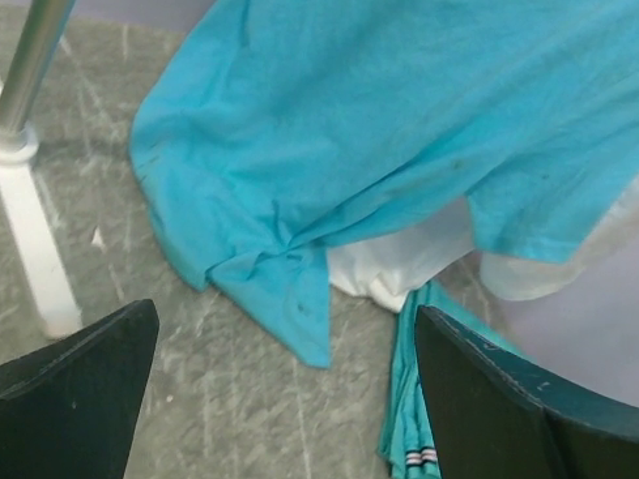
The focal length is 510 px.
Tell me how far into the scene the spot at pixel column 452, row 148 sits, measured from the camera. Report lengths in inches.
Seen from the camera, the spot at pixel column 452, row 148 lies at a depth of 18.8 inches.
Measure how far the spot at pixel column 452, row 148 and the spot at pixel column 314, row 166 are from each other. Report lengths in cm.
The straight-line distance between the spot at pixel column 452, row 148 and the spot at pixel column 314, row 166 is 15.3 centimeters.
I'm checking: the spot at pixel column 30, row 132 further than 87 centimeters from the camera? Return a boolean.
false
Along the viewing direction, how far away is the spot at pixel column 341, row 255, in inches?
Relative to the camera, the spot at pixel column 341, row 255 sits at a depth of 24.8 inches.
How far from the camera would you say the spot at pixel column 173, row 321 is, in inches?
From the lens, the spot at pixel column 173, row 321 is about 18.9 inches away.
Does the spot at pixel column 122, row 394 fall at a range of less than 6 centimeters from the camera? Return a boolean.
false
